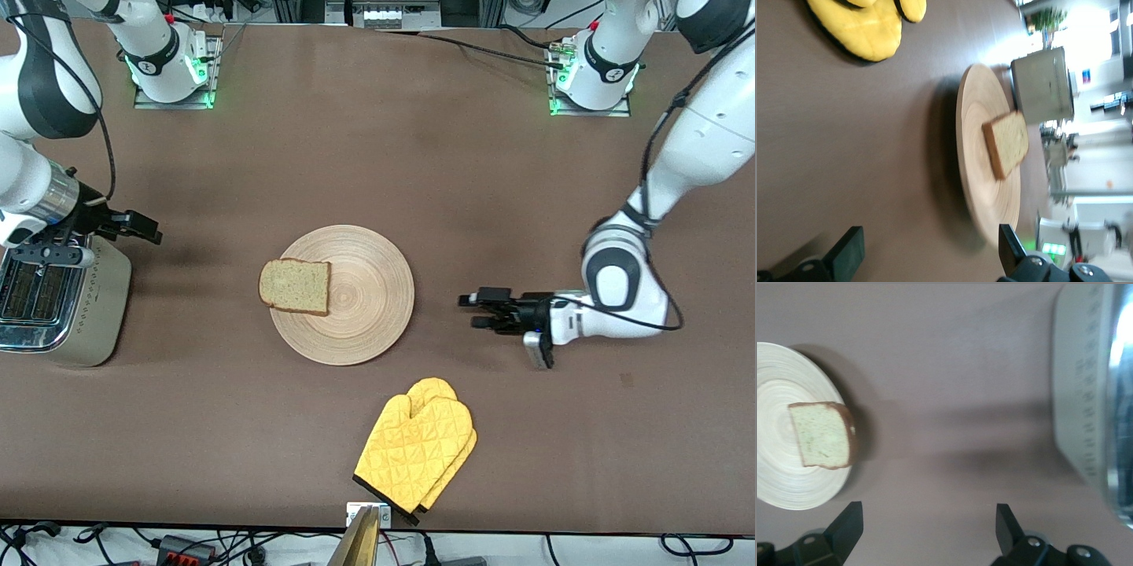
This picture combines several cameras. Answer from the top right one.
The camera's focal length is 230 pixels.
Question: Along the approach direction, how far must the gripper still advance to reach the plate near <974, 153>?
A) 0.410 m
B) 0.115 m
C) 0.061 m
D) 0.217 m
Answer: D

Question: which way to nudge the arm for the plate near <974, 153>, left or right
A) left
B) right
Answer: B

